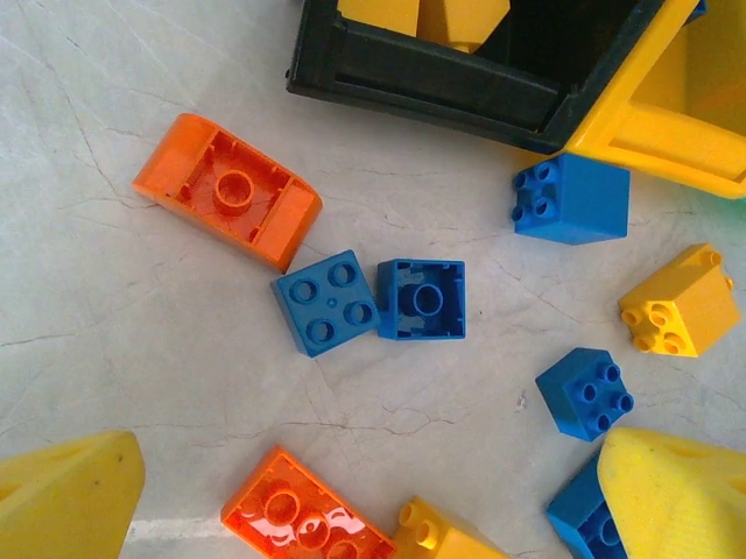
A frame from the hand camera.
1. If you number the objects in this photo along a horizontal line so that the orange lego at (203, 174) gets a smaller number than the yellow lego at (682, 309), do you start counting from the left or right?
left
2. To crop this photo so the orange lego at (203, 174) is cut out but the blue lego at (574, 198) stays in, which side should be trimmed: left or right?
left
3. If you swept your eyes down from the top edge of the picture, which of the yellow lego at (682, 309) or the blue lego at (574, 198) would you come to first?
the blue lego
